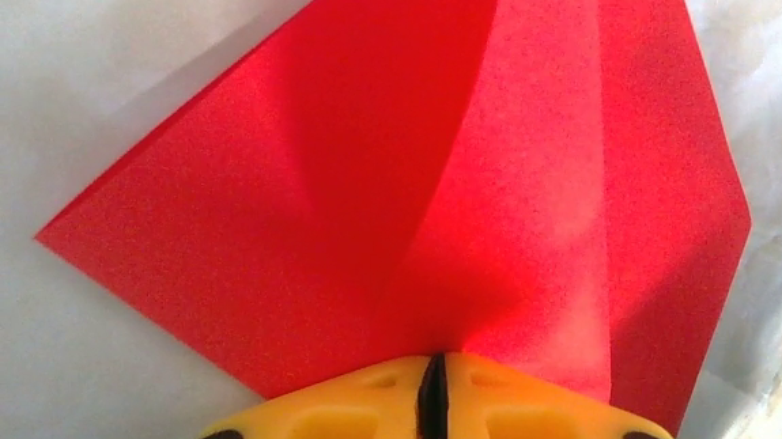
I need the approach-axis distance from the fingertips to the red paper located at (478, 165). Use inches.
0.2 inches
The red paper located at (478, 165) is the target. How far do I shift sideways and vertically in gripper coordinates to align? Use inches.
right: 0.3 inches, up: 1.5 inches
